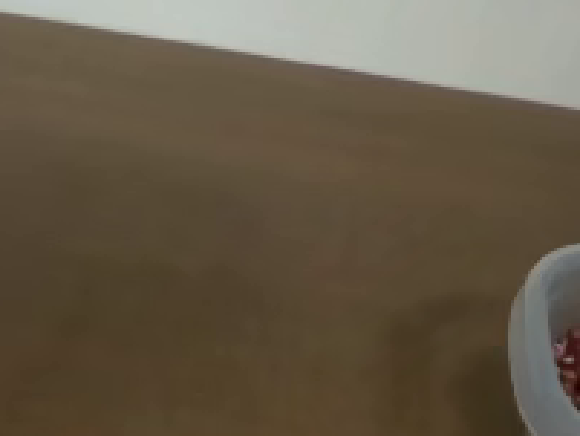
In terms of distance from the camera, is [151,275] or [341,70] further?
[341,70]

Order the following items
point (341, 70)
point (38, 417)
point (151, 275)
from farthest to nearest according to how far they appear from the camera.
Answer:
point (341, 70) > point (151, 275) > point (38, 417)

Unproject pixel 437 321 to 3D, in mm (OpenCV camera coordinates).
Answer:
(64, 44, 408)

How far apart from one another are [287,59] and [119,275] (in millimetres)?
267

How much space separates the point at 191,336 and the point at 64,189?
12.5cm

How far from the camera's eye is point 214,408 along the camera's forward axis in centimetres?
34.9

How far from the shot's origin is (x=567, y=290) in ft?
1.052

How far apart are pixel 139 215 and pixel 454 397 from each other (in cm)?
17.6

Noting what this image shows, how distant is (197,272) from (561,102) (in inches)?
12.22

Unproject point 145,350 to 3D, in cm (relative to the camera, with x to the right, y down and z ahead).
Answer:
(-5.6, 5.2, 37.1)

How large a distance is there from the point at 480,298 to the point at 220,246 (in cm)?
12.1

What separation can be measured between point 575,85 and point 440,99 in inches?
3.53

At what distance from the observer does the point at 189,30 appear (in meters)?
0.633

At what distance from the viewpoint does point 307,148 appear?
52.7 cm

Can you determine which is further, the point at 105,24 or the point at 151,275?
the point at 105,24

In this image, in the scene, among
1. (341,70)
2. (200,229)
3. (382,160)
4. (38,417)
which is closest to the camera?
(38,417)

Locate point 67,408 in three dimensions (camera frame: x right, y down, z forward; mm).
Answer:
(-80, 68, 342)

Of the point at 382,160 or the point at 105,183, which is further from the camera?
the point at 382,160

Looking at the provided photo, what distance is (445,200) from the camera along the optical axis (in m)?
0.496

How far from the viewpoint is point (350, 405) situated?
35.9 cm

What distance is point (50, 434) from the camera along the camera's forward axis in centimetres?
33.0

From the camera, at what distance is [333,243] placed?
45.0cm

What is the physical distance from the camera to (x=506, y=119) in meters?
0.589
